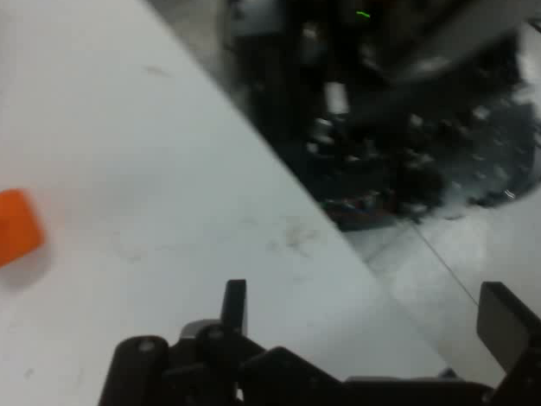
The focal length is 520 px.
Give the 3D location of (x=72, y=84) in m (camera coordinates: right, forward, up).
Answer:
(-0.160, 0.425, 0.096)

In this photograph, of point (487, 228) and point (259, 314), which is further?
point (487, 228)

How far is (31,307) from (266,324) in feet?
0.627

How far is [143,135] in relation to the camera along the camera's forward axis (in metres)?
0.432

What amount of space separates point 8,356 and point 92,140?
0.187 m

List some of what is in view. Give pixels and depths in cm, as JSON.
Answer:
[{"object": "block", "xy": [15, 226], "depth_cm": 39.0}]

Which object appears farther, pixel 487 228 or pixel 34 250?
pixel 487 228

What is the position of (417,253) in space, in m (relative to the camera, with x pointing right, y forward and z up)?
(0.380, 1.353, -0.131)

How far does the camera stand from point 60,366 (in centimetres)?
43.0

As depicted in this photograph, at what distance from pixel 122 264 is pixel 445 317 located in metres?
1.117

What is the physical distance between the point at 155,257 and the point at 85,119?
0.126m

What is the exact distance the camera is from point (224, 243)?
44.1 cm

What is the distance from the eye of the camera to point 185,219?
43.8cm

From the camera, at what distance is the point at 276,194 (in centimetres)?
44.5

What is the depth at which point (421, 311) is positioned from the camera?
4.437ft

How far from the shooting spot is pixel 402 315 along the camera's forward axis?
458 mm

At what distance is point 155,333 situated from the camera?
435 mm
